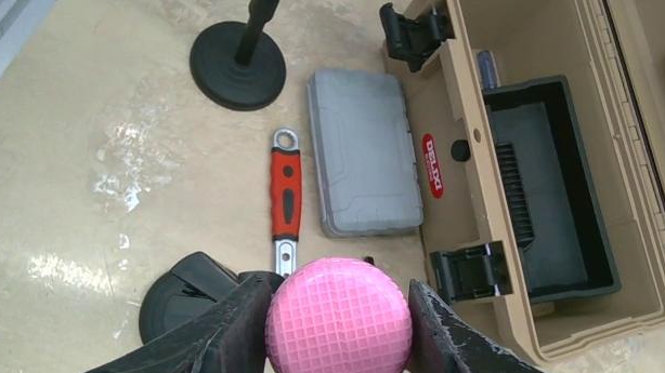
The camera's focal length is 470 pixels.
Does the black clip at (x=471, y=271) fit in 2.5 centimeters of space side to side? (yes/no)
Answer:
no
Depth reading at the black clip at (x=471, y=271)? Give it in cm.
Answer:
45.6 centimeters
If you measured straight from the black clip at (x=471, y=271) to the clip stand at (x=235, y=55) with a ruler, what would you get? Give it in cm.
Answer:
34.9 centimeters
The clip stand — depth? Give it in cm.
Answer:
52.1 centimeters
